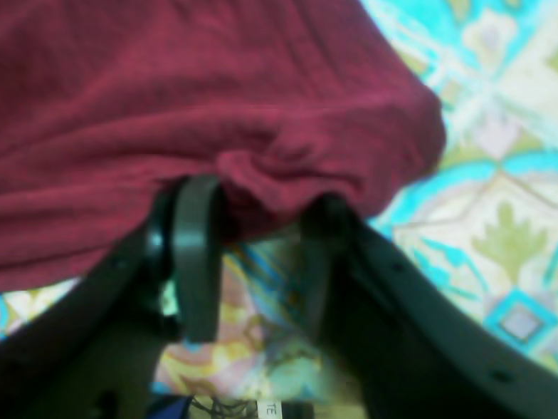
Quick one: how much further out is the spot at 521,71 than the spot at 82,293? Answer in meters.
Answer: roughly 0.038m
Quick one: how much further out is the spot at 102,115 than the spot at 266,116? Answer in meters.
Answer: roughly 0.023m
Give me the direct distance from the spot at 521,71 to the spot at 218,14. Answer in meters.
Answer: roughly 0.089m
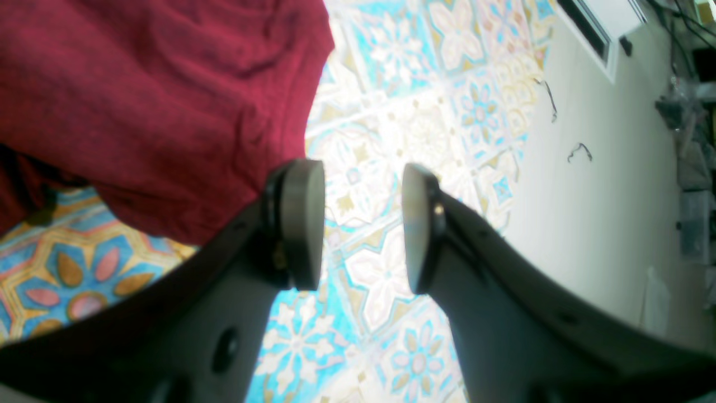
Quick one: how much further out is the spot at 629,285 than the spot at 100,102? Answer in meters.
Answer: roughly 0.370m
Give me the direct distance from the spot at 340,98 to the spot at 174,284. Answer in meters.
Answer: roughly 0.209m
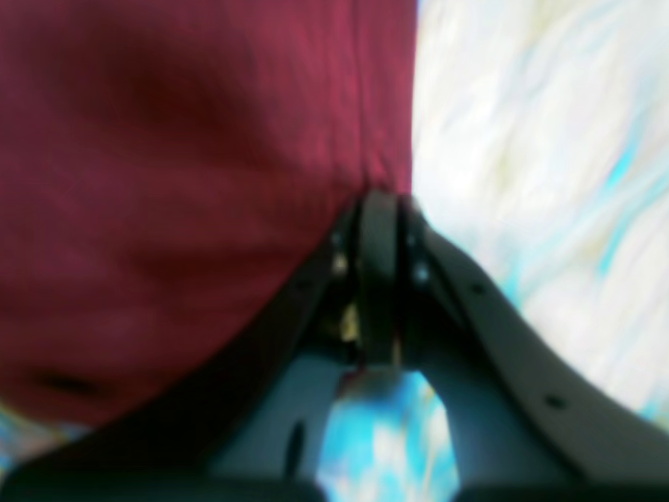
Give me the direct distance from the spot at 126,161 to the spot at 120,254. Answer in meters.
Answer: roughly 0.027m
